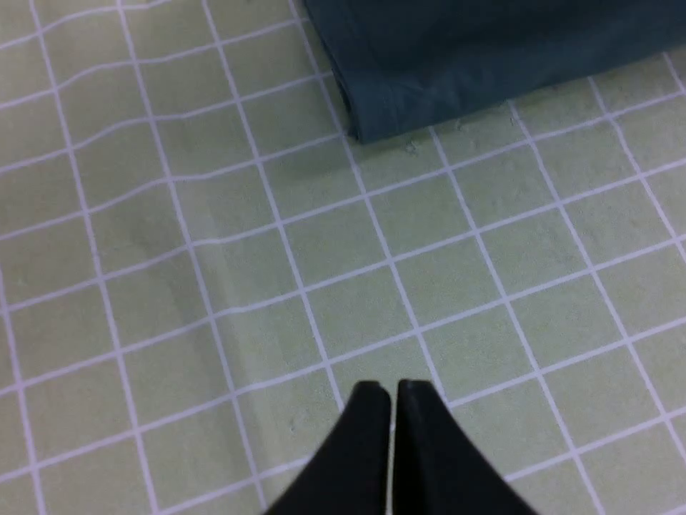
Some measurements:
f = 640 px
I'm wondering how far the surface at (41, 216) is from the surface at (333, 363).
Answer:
~0.171 metres.
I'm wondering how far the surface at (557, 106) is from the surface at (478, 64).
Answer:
~0.057 metres.
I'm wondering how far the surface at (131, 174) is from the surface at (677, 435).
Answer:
~0.304 metres.
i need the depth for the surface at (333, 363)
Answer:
~0.315 metres.
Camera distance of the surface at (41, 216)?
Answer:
~0.347 metres.
